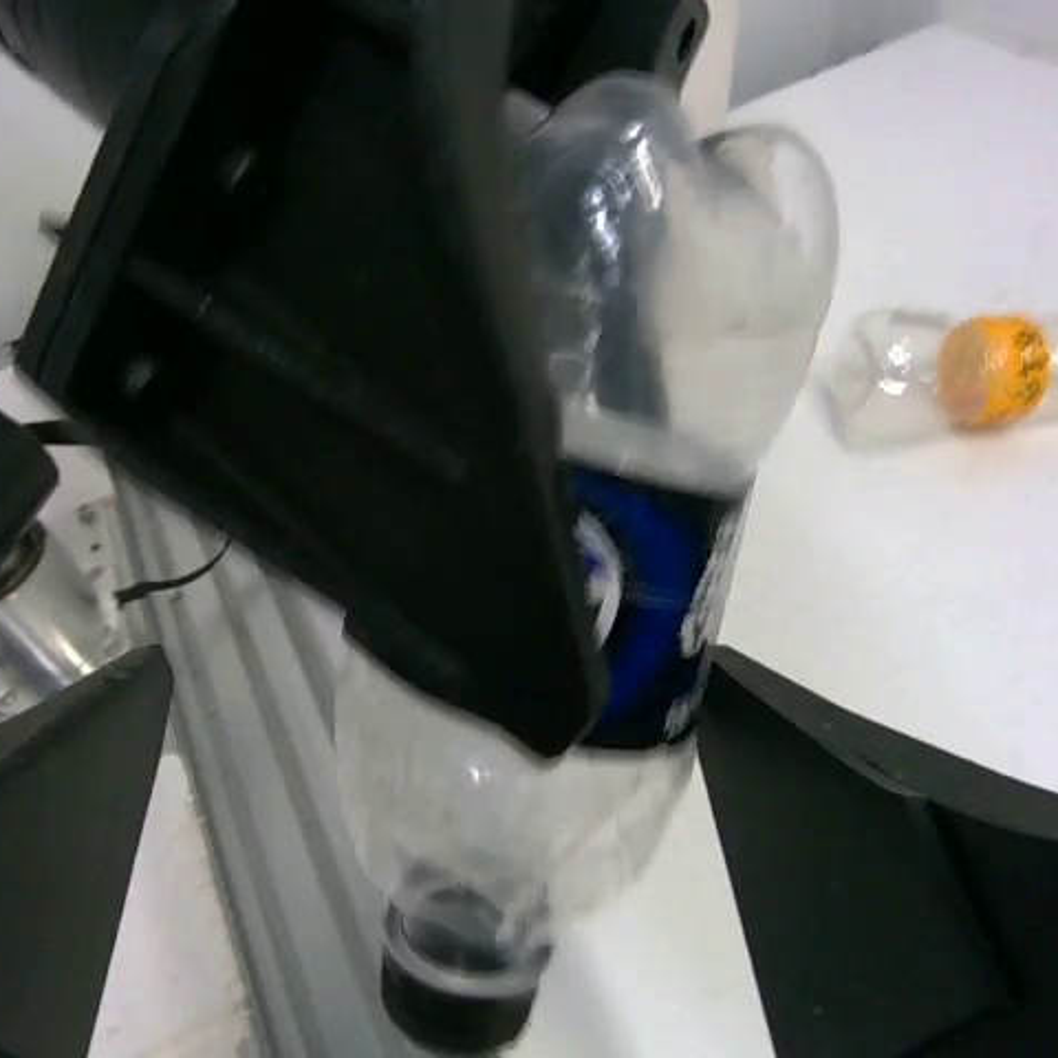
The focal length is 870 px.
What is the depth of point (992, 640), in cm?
37.9
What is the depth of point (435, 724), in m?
0.122
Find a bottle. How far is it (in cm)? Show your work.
Location: (918, 375)
Edge pixels: (972, 318), (987, 427)
Apparent size = sqrt((987 - 972)^2 + (427 - 318)^2) = 110 px
Real size ≈ 5.6 cm
Depth = focal length * real size / apparent size = 870 * 5.6 / 110 = 44.3 cm
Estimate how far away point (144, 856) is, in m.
0.387
